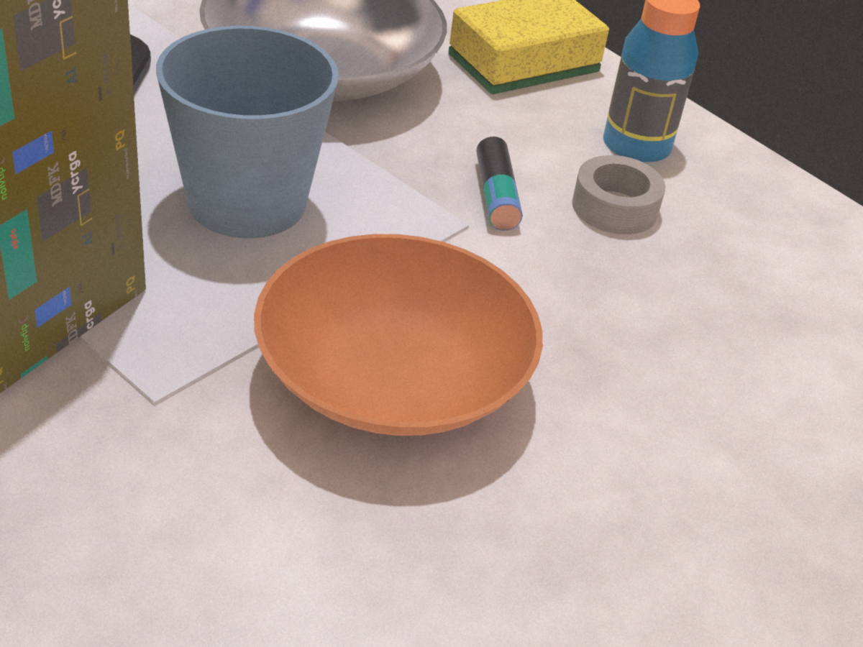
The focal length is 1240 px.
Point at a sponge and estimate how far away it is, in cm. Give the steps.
Position in the image: (526, 42)
Edges: (451, 55), (608, 27)
Span in pixels = sqrt((608 - 451)**2 + (55 - 27)**2) = 159 px
Actual span ~ 10.2 cm
Distance = focal length * actual span / span in pixels = 1240 * 10.2 / 159 = 79.5 cm
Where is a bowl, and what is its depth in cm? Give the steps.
Position in the image: (398, 333)
Edges: (255, 334), (542, 334)
Span in pixels = 542 - 255 = 287 px
Actual span ~ 12.8 cm
Distance = focal length * actual span / span in pixels = 1240 * 12.8 / 287 = 55.3 cm
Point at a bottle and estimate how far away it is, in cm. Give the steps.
Position in the image: (653, 81)
Edges: (618, 68), (689, 85)
Span in pixels = sqrt((689 - 618)**2 + (85 - 68)**2) = 73 px
Actual span ~ 4.1 cm
Distance = focal length * actual span / span in pixels = 1240 * 4.1 / 73 = 69.6 cm
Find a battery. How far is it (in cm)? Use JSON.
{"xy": [498, 184], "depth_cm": 67.4}
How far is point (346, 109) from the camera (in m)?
0.747
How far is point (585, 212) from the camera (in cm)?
68.3
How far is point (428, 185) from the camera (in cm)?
69.7
